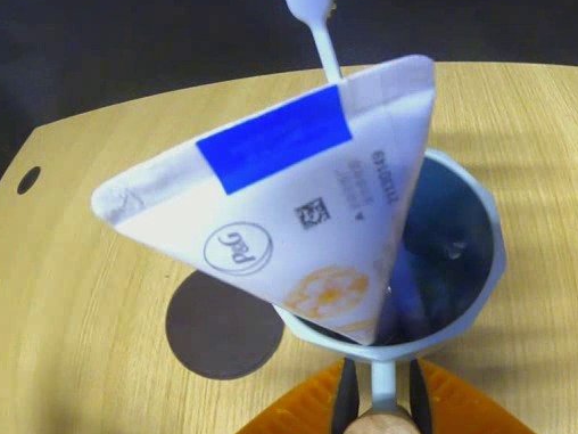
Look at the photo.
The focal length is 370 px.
Input: Is the point at (x=97, y=41) less than 80 cm out from the lens?
[A] Yes [B] No
Output: [A]
Input: When you look at this picture and think about how far things are from the camera, which would you say is nearer, the point at (x=120, y=309) or the point at (x=332, y=424)?
[A] the point at (x=332, y=424) [B] the point at (x=120, y=309)
Output: [A]
Input: What is the distance between the point at (x=224, y=384) and the point at (x=238, y=68), measured point to point?
[A] 35.0 cm [B] 154.2 cm [C] 323.8 cm [D] 73.4 cm
Output: [A]
Input: how far away is the point at (x=128, y=357) from the camera in this shot
[A] 39.3 cm [B] 9.6 cm [C] 15.3 cm [D] 24.6 cm
Output: [D]
Input: How far back from the lens is the point at (x=148, y=359)?
[A] 23.9 cm [B] 109.7 cm [C] 11.2 cm [D] 51.3 cm
Output: [A]
Input: How long would a straight line from the point at (x=332, y=424) to the point at (x=120, y=309) be?
[A] 47.7 cm [B] 11.7 cm [C] 23.6 cm [D] 5.8 cm
Output: [C]
Input: Between the point at (x=224, y=384) and the point at (x=238, y=68), which is further from where the shot was taken?
[A] the point at (x=224, y=384) [B] the point at (x=238, y=68)
Output: [B]
Input: How distant is the point at (x=97, y=41) from the point at (x=148, y=359)?
[A] 38.3 cm [B] 26.3 cm
Output: [A]
